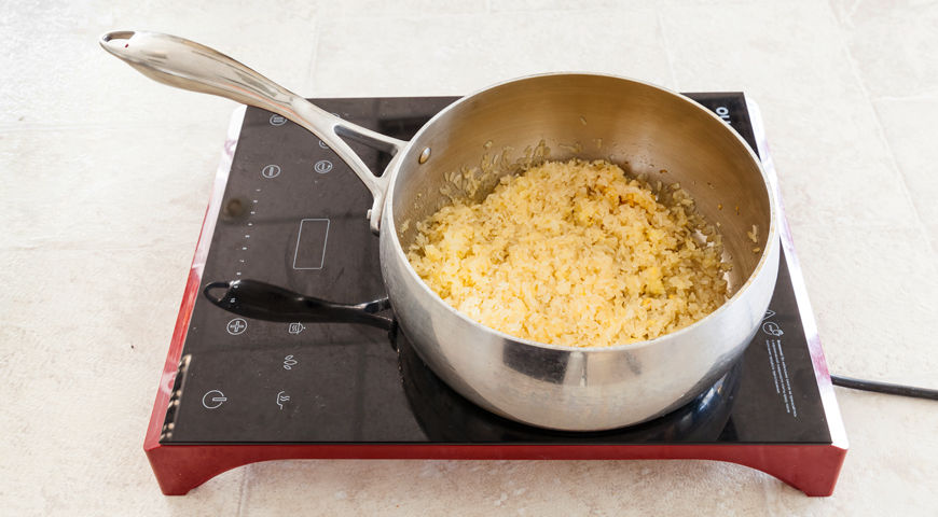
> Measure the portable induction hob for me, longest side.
338mm
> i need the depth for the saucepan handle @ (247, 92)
632mm
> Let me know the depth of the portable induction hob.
640mm
